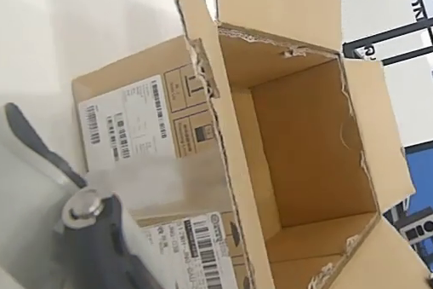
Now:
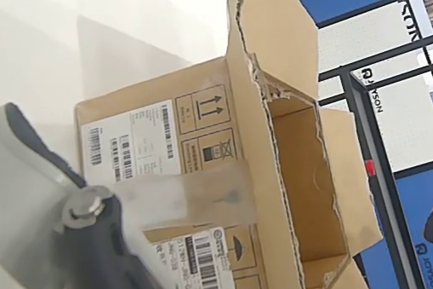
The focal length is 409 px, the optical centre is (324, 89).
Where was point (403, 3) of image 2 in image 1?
out of view
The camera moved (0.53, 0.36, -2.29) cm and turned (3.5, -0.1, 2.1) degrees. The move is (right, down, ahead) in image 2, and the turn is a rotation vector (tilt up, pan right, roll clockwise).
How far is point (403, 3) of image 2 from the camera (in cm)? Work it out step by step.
In image 1: out of view, so can't triangulate
Estimated depth ≈ 341.6 cm
